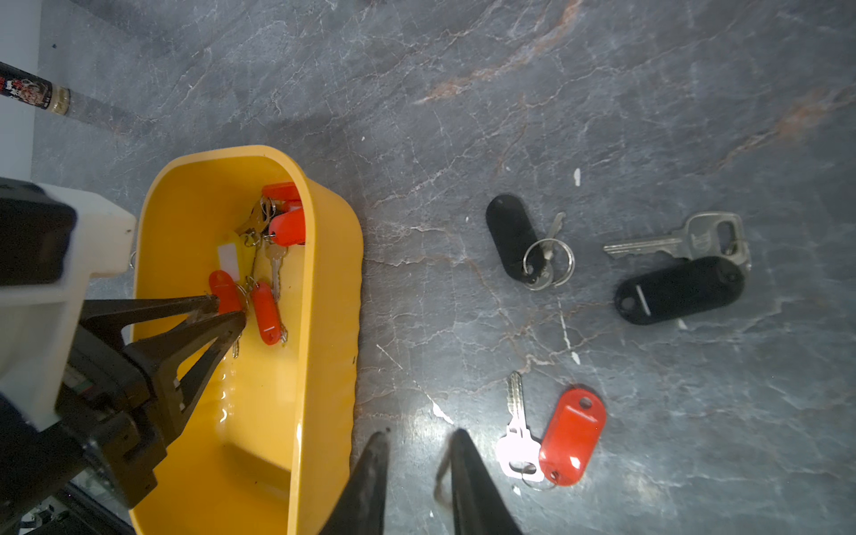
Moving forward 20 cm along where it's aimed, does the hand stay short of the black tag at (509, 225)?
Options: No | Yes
No

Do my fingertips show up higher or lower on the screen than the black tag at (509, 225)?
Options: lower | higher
lower

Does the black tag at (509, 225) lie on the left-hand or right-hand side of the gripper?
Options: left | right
right

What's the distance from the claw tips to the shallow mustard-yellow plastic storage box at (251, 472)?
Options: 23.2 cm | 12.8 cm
23.2 cm

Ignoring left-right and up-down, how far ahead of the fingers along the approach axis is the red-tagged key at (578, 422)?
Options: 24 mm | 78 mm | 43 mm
43 mm

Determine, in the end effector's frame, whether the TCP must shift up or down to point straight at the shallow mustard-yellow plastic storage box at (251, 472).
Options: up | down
down

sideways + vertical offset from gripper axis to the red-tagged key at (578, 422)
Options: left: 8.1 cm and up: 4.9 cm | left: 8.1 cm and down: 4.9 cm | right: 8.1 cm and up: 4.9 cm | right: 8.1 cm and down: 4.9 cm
right: 8.1 cm and down: 4.9 cm

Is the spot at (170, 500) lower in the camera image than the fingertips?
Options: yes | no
yes

